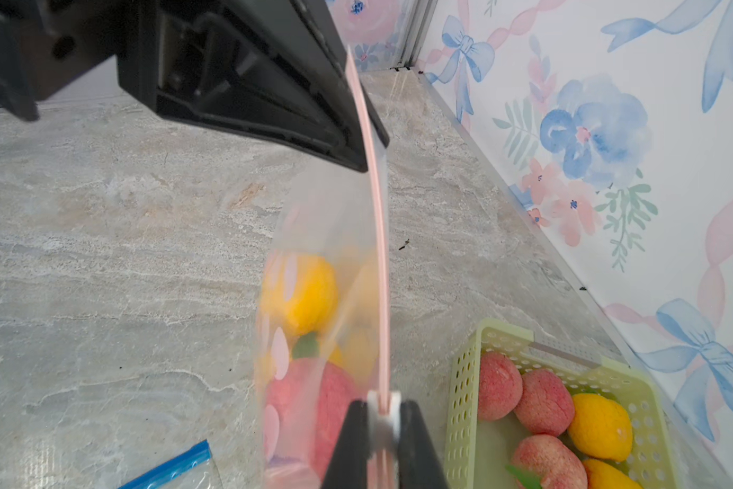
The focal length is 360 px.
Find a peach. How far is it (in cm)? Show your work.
Location: (500, 387)
Opposite edges: (478, 385), (522, 387)
Size in pixels = sqrt((522 - 478)^2 + (387 - 385)^2) = 44 px
Physical size: about 4.8 cm
Distance = focal length * physical size / size in pixels = 360 * 4.8 / 44 = 39.3 cm
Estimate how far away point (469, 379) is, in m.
0.360
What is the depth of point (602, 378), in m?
0.402
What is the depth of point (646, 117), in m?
0.449
